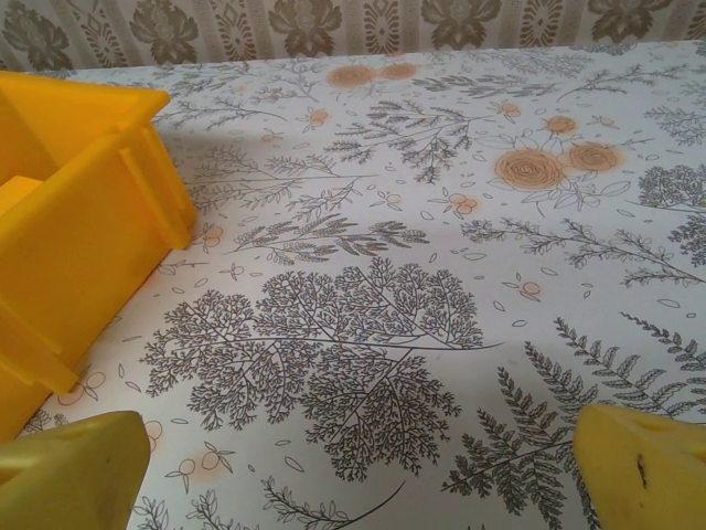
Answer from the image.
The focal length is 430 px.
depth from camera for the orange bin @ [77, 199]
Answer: Approximately 0.170 m.
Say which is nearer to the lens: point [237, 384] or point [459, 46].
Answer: Point [237, 384].
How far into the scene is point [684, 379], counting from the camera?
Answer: Approximately 0.170 m.
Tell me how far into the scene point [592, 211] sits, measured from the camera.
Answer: Approximately 0.236 m.
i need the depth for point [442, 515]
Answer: Approximately 0.147 m.
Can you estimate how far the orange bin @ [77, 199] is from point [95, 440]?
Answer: Approximately 0.127 m.
